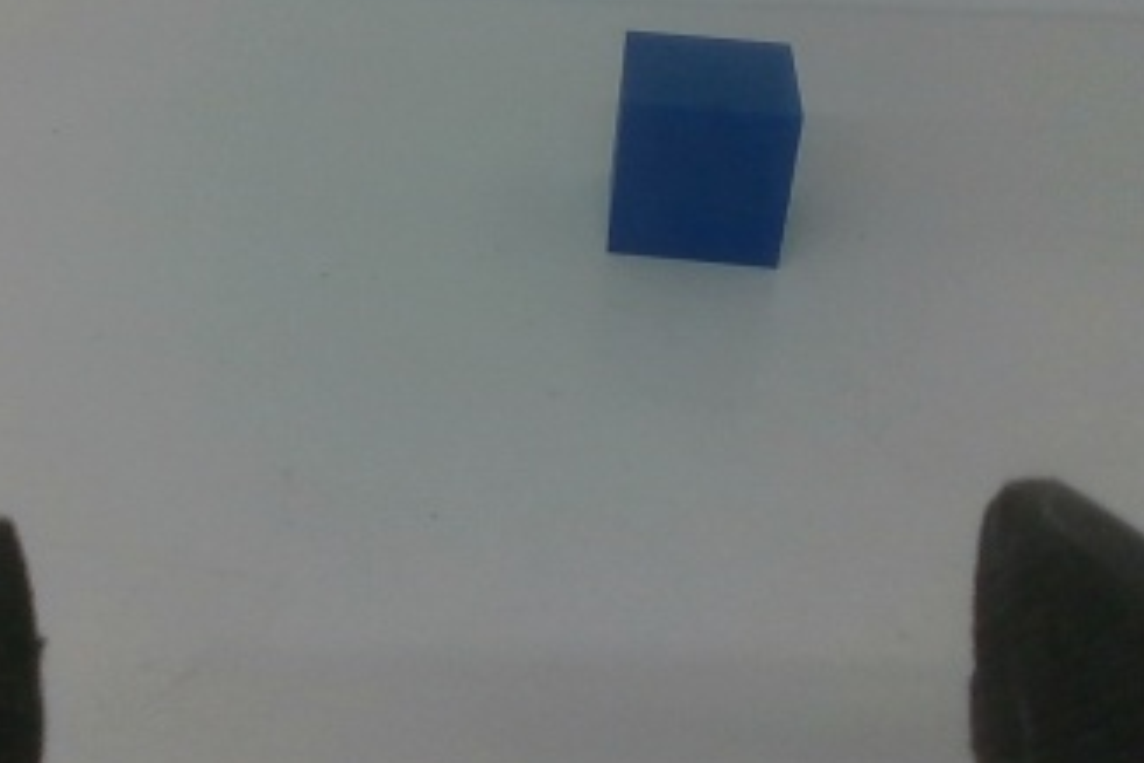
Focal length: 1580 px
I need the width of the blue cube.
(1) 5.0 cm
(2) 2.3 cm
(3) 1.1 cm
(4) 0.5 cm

(1) 5.0 cm

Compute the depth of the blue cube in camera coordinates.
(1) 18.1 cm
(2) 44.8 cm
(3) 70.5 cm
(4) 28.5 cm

(2) 44.8 cm

